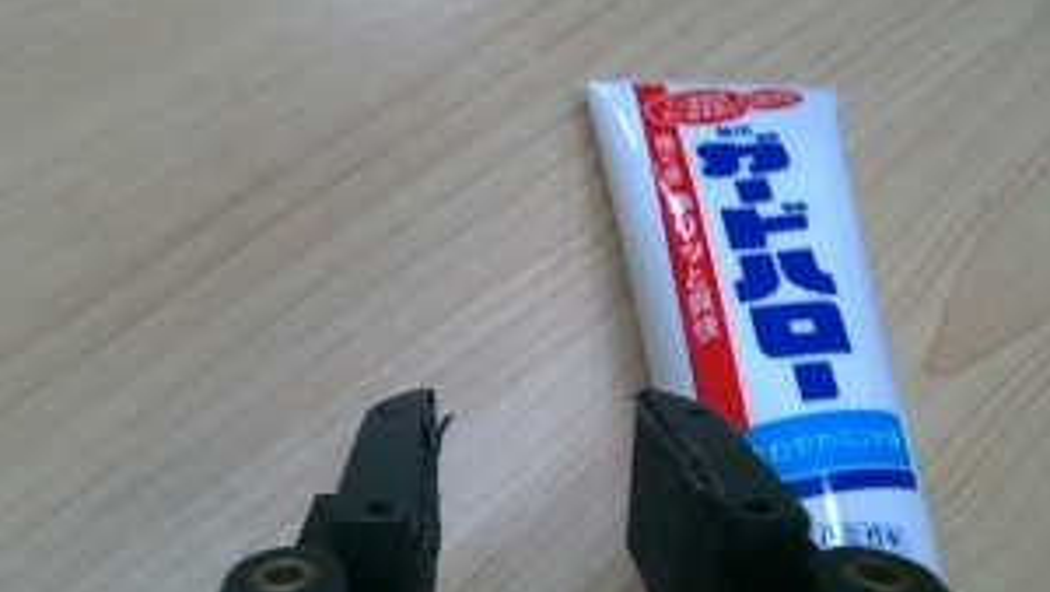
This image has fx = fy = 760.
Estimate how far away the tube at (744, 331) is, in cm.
14.1
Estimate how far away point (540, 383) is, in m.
0.163
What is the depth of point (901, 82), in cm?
19.1
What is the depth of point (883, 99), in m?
0.189
